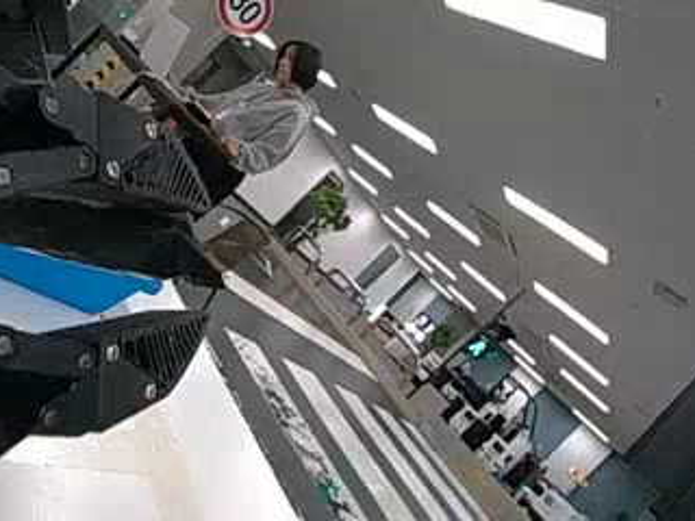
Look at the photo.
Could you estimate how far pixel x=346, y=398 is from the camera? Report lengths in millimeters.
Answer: About 4659 mm.
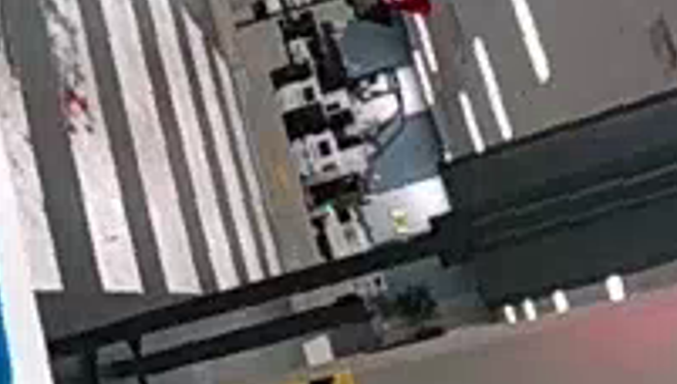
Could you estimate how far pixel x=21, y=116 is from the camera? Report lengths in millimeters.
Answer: About 2245 mm.
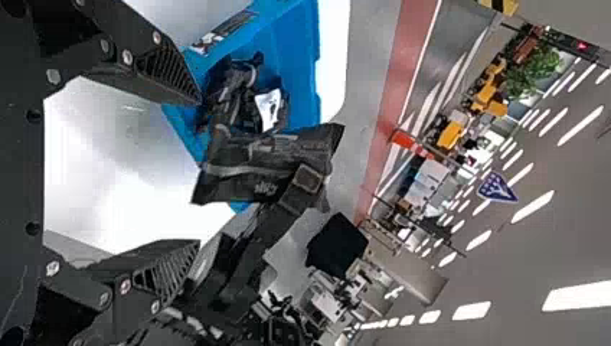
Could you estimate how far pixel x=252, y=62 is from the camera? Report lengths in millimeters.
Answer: About 434 mm.
